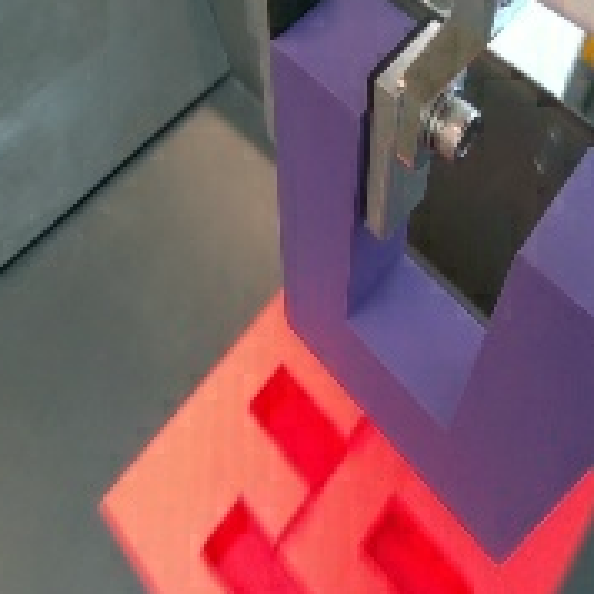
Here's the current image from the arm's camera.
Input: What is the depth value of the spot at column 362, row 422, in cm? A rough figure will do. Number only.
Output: 36
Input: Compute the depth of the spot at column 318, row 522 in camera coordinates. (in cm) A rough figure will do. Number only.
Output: 34
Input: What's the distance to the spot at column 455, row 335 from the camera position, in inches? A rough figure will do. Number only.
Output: 7
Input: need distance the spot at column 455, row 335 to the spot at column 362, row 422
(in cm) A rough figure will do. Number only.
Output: 19
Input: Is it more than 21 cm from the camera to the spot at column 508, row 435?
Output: No
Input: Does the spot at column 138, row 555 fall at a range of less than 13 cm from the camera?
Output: No
